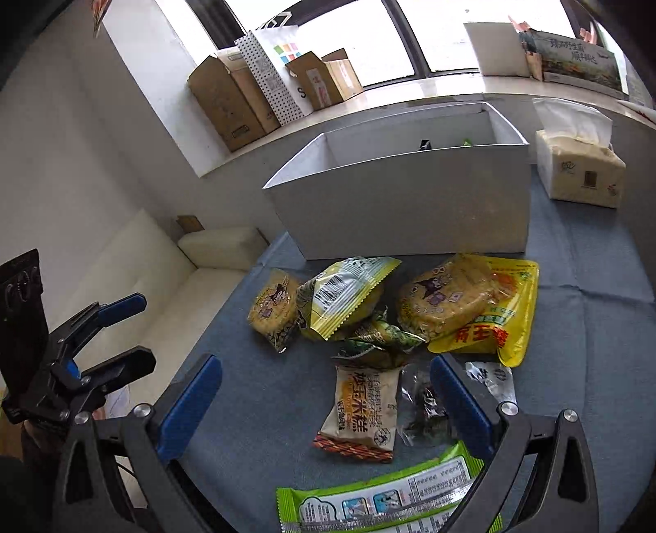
Question: i need the depth for the point at (312, 193)
Answer: 10.2 in.

Question: please estimate depth for the point at (455, 164)
Answer: 6.9 in.

Question: Which is the far one, the point at (394, 183) or the point at (328, 162)?
Answer: The point at (328, 162).

